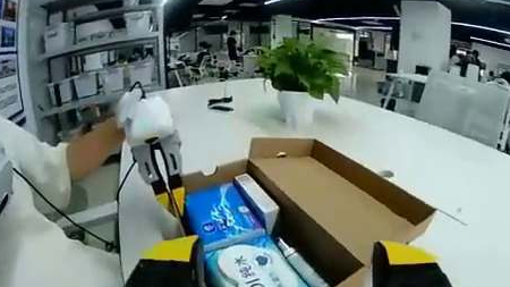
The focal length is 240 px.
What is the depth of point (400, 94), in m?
3.891
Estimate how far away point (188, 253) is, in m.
0.089
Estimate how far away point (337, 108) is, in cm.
114.1
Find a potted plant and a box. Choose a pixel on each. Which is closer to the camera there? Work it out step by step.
Potted plant: at (303, 69), depth ≈ 80.4 cm
Box: at (333, 227), depth ≈ 27.2 cm
Comparison: 27.2 < 80.4
Answer: box
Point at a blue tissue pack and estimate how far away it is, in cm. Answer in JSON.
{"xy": [222, 221], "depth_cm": 31.4}
